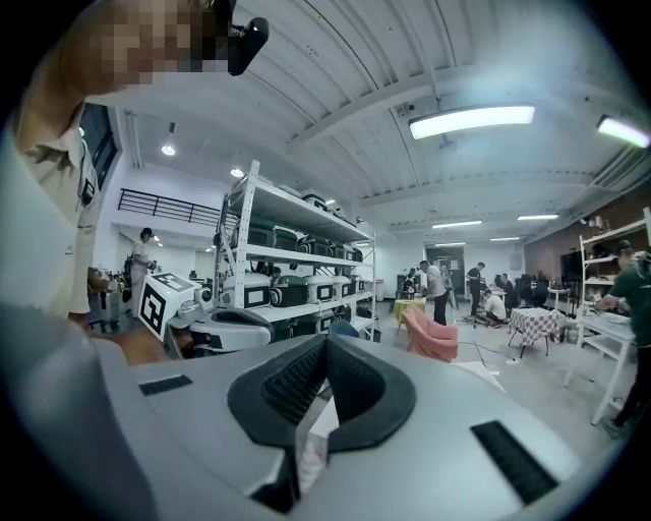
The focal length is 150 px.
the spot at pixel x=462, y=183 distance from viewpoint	197 centimetres
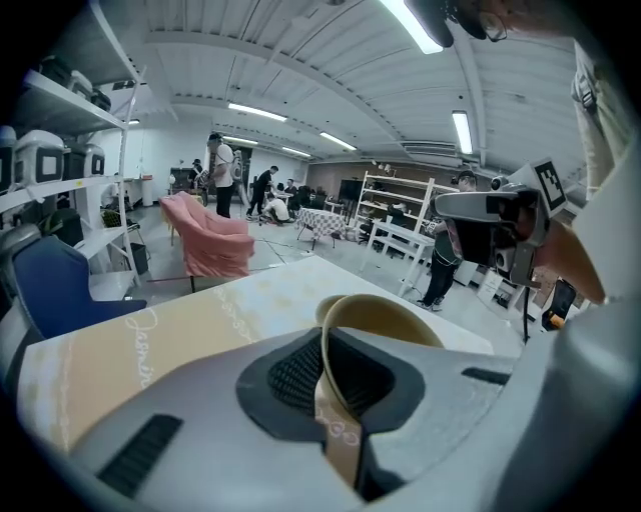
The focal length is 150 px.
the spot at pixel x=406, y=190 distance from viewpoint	378 centimetres
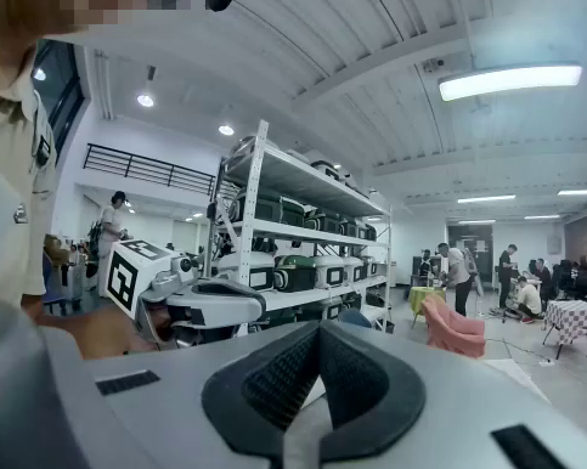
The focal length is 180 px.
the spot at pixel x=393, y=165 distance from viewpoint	270 centimetres
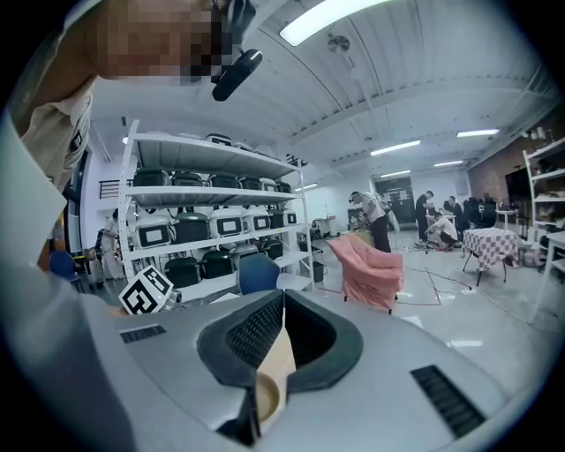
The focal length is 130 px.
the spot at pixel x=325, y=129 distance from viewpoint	211 centimetres
